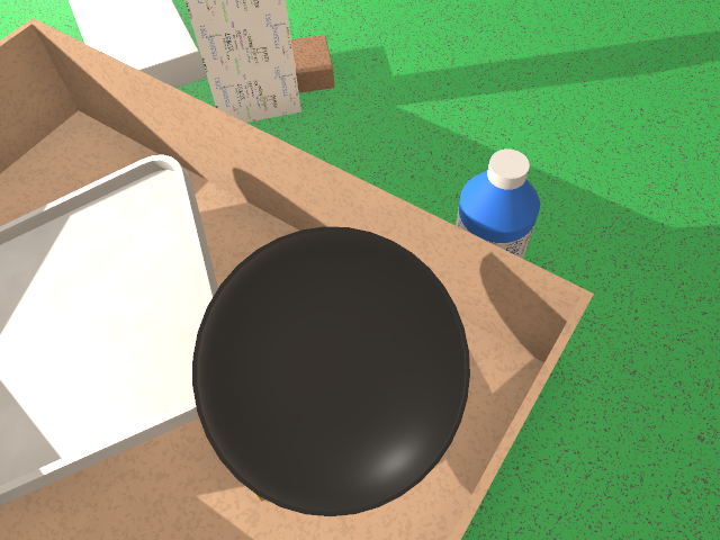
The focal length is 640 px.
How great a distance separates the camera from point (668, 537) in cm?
48.2

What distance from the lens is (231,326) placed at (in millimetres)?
459

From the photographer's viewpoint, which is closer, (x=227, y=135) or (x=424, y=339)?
(x=424, y=339)

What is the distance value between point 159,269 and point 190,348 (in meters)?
0.088

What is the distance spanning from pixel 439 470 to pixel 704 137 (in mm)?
475

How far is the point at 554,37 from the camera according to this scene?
793 mm

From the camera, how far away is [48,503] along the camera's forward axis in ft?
1.657

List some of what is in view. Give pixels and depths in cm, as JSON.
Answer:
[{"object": "bowl", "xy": [331, 371], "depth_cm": 49.6}, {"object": "box", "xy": [313, 63], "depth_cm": 73.5}]

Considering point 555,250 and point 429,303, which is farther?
point 555,250

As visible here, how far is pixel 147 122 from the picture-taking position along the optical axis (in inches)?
25.89

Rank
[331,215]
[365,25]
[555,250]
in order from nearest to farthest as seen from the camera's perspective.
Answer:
[331,215] → [555,250] → [365,25]

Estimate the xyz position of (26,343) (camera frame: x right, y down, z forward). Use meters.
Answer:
(-0.290, 0.064, 0.555)

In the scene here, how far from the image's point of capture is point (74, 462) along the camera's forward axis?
0.472m

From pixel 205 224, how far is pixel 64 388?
8.22 inches

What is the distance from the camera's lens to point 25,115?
0.685 meters

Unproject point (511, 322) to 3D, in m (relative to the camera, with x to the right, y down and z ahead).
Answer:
(0.128, 0.044, 0.540)

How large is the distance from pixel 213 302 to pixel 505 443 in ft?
0.683

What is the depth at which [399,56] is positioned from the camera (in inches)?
30.77
